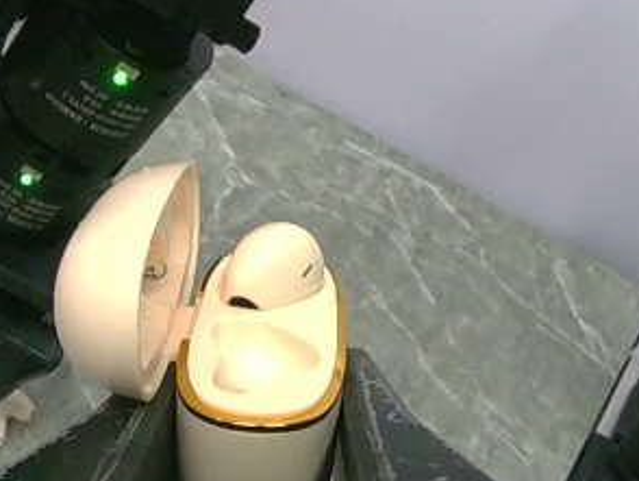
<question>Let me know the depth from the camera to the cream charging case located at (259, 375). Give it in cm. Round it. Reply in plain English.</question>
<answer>Relative to the camera, the cream charging case located at (259, 375) sits at a depth of 11 centimeters.</answer>
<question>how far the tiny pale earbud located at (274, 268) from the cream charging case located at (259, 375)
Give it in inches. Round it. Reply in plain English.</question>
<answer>The 3D distance between the tiny pale earbud located at (274, 268) and the cream charging case located at (259, 375) comes to 1 inch.</answer>
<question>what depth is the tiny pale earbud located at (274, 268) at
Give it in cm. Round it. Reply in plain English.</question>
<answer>The tiny pale earbud located at (274, 268) is at a depth of 13 centimeters.</answer>
